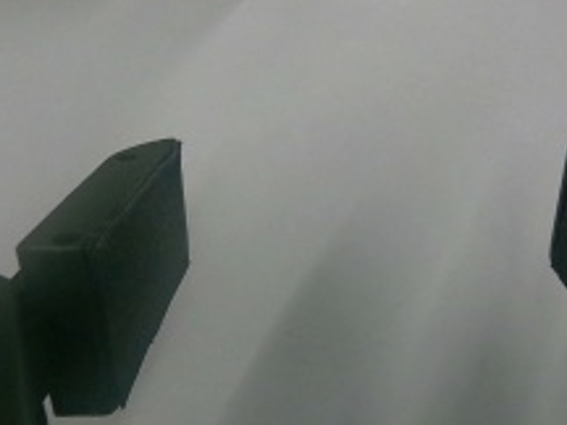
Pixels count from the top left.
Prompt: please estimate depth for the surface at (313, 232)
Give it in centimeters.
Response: 13.8 cm.

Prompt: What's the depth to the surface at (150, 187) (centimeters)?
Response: 9.3 cm.

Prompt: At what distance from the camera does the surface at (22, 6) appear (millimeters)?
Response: 196 mm.

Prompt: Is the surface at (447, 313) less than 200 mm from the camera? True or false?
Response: True.

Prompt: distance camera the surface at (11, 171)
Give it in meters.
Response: 0.162 m.

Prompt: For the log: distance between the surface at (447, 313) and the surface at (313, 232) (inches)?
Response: 1.4 in.

